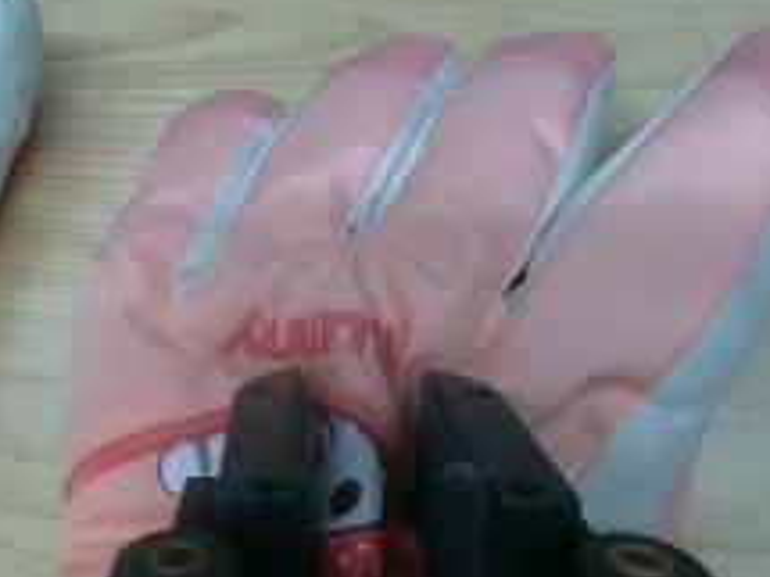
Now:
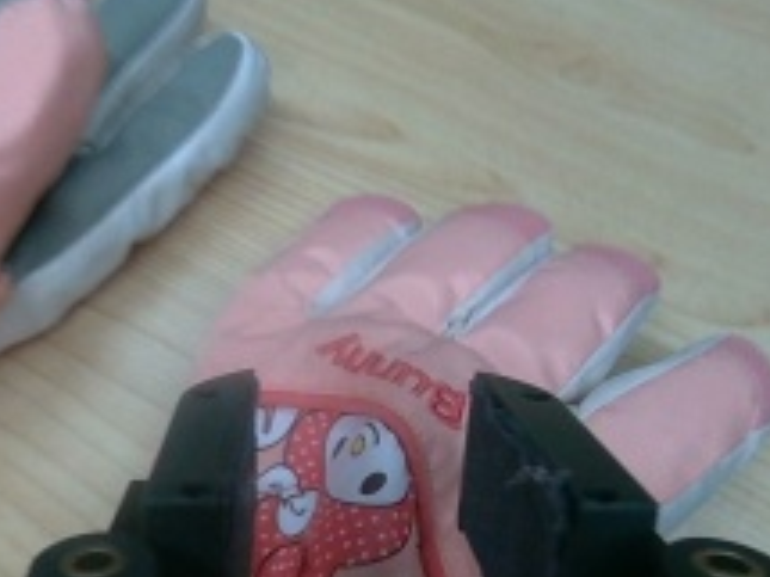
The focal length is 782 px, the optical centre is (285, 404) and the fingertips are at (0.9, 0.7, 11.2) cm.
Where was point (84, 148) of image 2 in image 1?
out of view
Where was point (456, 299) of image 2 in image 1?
[351, 192]
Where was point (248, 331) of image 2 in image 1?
[116, 332]
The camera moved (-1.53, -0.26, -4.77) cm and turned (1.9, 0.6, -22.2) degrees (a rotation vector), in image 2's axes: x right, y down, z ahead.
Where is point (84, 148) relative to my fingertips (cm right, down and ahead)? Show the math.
Same point in image 1: out of view, so can't triangulate
Estimated depth ~ 19.3 cm
Right of the camera = (x - centre x) * depth / focal length = (84 - 285) * 19.3 / 782 = -5.0 cm
Down from the camera = (y - centre y) * depth / focal length = (148 - 404) * 19.3 / 782 = -6.3 cm
From the fingertips = (right, down, depth) - fingertips = (-5.0, -6.3, 19.3) - (0.9, 0.7, 11.2) = (-5.9, -7.0, 8.1) cm
Would closing now pinch that exact spot? no
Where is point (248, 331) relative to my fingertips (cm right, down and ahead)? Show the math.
Same point in image 1: (116, 332)
Lens distortion: small
Corrected for the turn = (116, 332) rotated by (-1.9, -0.6, 22.2) degrees = (143, 297)
Parallax in x = 143 - 248 = -105 px
Pixels from centre = 143 - 285 = -142 px
Depth = (focal length * move right - pixels from centre * move ahead) / parallax = (782 * (-1.53) - (-142) * (-4.77)) / (-105) = (-1196.46 - 677.34) / (-105) = -1873.8 / (-105) = 17.8 cm
Right of the camera = (x - centre x) * depth / focal length = (248 - 285) * 17.8 / 782 = -0.8 cm
Down from the camera = (y - centre y) * depth / focal length = (331 - 404) * 17.8 / 782 = -1.7 cm
From the fingertips = (right, down, depth) - fingertips = (-0.8, -1.7, 17.8) - (0.9, 0.7, 11.2) = (-1.7, -2.4, 6.6) cm
Would closing now pinch that exact spot? no
